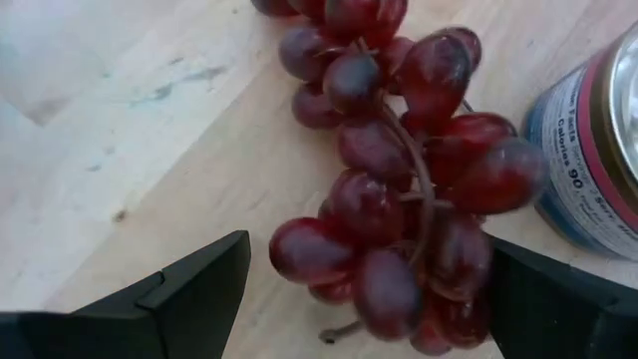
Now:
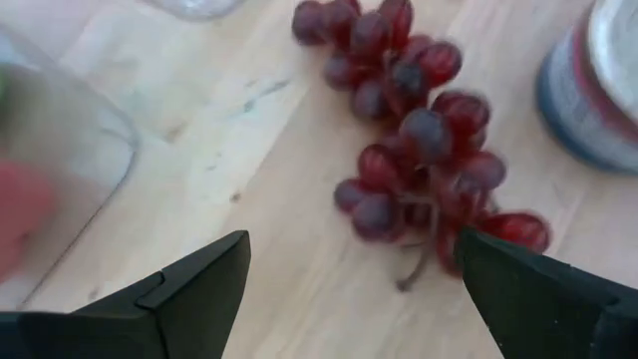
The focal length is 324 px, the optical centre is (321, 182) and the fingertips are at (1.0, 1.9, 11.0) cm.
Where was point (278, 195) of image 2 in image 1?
[183, 220]
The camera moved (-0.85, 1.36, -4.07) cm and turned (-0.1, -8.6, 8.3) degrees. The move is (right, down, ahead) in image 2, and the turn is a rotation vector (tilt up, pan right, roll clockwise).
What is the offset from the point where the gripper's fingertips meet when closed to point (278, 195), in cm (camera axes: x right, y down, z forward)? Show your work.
Match in image 1: (183, 220)
Lens distortion: small
Corrected for the turn = (183, 220) rotated by (0.1, 8.6, -8.3) degrees = (244, 233)
Disparity in y = 233 - 195 = 38 px
Pixels from centre = 233 - 182 = 51 px
Depth = (focal length * move down - pixels from centre * move ahead) / disparity = (324 * 1.36 - 51 * (-4.07)) / 38 = (440.64 - (-207.57)) / 38 = 648.21 / 38 = 17.1 cm
Right of the camera = (x - centre x) * depth / focal length = (278 - 321) * 17.1 / 324 = -2.3 cm
Down from the camera = (y - centre y) * depth / focal length = (195 - 182) * 17.1 / 324 = 0.7 cm
Offset = (right, down, depth) - fingertips = (-2.3, 0.7, 17.1) - (1.0, 1.9, 11.0) = (-3.3, -1.2, 6.1) cm
Between the fingers? no
